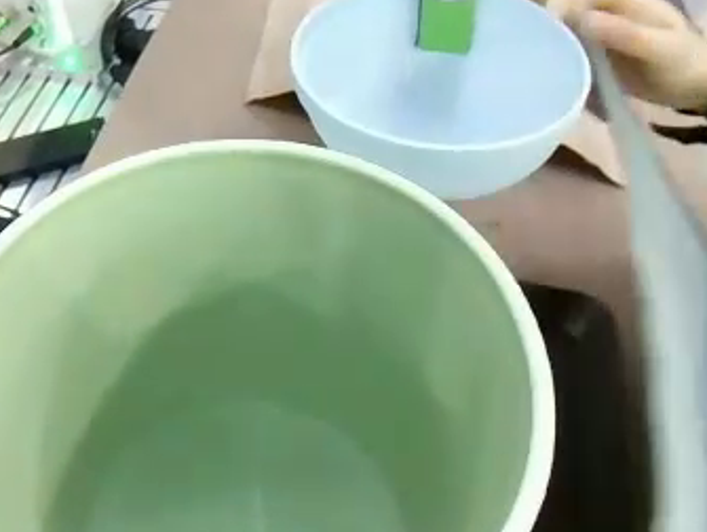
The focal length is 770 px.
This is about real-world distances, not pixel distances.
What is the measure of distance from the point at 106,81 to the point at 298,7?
11.23 inches

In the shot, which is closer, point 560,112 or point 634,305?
point 560,112

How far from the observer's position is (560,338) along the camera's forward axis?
0.561 meters

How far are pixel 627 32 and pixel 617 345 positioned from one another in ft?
0.739

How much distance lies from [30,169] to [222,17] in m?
0.278

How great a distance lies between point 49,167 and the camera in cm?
82.0

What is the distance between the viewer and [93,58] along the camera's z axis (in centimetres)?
93.8

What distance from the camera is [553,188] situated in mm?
682

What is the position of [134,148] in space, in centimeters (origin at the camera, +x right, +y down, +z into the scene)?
(-19.1, -10.4, 64.9)

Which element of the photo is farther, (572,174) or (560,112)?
(572,174)

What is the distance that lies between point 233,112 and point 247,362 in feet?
1.878

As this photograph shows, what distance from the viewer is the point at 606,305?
0.601m

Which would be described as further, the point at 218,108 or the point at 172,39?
the point at 172,39

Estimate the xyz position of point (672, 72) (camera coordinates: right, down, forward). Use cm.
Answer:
(20.4, -11.9, 44.6)

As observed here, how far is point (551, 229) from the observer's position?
0.648m

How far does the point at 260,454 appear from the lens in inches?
6.65

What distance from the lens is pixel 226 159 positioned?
12.3 cm

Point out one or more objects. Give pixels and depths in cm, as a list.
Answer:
- green cup (237, 421): 16.3 cm
